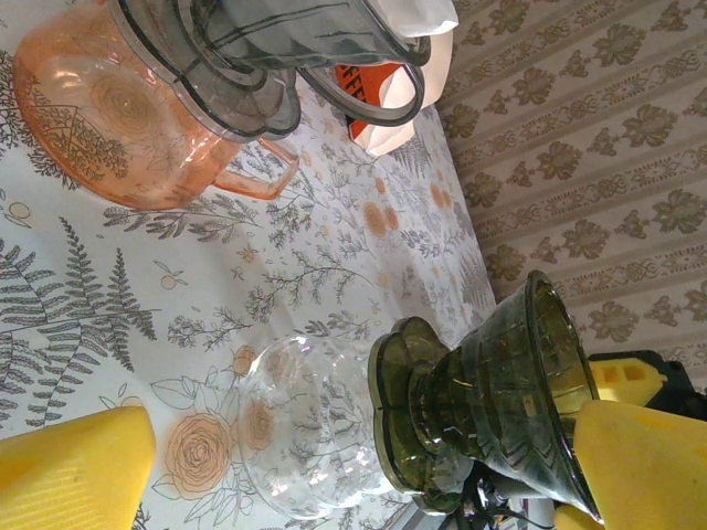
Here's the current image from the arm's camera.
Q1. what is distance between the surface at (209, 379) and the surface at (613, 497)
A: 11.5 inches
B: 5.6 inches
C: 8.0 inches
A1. C

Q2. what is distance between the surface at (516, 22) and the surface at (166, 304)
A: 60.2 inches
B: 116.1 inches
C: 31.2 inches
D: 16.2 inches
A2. C

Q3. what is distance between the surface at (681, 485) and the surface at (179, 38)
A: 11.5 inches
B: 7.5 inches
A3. B

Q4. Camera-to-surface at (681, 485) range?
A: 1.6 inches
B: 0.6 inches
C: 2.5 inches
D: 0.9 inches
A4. C

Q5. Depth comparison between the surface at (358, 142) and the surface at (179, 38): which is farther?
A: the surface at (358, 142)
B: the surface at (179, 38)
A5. A

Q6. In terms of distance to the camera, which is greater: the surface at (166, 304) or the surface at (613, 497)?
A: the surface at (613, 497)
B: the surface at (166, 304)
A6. B

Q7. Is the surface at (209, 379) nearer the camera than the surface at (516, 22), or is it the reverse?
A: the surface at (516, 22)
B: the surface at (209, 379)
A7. B

